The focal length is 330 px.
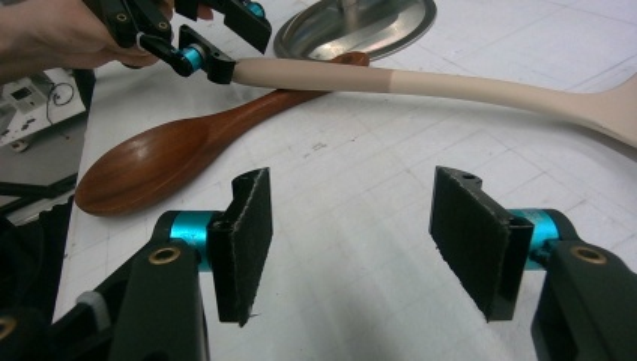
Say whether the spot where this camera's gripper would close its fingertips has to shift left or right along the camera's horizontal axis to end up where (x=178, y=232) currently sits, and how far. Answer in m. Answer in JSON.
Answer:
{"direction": "left", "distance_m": 0.042}

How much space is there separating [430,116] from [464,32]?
0.333ft

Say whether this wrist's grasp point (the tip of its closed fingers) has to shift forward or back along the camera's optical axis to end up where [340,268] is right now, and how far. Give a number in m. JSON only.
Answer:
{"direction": "forward", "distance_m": 0.030}

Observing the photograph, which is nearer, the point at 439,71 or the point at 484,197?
the point at 484,197

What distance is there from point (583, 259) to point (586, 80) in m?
0.169

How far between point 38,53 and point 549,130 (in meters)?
0.372

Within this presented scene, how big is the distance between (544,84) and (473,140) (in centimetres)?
6.1

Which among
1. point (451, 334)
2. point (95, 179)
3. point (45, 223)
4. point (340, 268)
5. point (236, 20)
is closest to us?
point (451, 334)

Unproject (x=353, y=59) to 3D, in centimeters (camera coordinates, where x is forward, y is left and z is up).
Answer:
(23.3, -2.5, 8.5)

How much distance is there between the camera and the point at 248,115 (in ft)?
0.715

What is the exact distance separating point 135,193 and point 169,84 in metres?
0.153

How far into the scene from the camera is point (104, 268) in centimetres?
17.5

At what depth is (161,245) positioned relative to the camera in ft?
0.228

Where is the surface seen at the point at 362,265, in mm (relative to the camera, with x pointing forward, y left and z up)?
(140, -19, -37)

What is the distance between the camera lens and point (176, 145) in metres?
0.222

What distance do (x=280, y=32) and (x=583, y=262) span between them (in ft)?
1.040

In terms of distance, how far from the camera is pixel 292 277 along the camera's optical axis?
0.145 meters

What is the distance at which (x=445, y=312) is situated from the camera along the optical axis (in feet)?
0.393

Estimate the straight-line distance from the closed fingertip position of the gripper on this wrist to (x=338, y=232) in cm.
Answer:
4.6

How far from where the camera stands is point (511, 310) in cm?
7.2

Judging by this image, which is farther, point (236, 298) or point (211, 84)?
point (211, 84)

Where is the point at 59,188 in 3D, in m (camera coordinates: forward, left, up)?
(1.325, 1.061, -0.039)

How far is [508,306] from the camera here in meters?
0.072

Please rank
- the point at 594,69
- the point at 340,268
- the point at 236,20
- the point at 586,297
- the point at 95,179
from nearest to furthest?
the point at 586,297
the point at 340,268
the point at 594,69
the point at 95,179
the point at 236,20

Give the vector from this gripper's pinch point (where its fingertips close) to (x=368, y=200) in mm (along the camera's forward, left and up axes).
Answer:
(50, -16, -4)

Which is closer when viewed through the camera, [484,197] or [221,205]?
[484,197]

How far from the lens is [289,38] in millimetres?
307
